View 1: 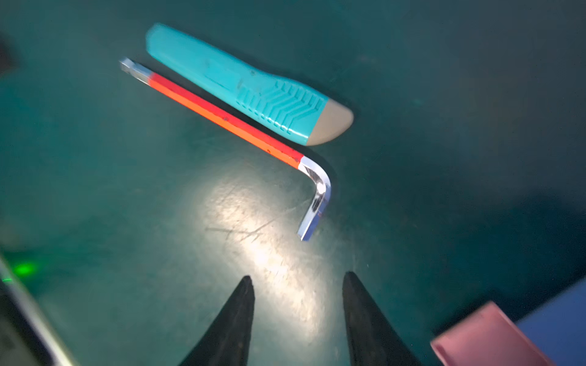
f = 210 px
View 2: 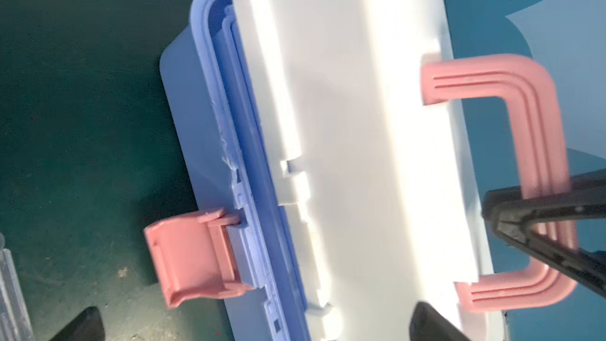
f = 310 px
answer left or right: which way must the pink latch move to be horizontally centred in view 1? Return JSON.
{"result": "left"}
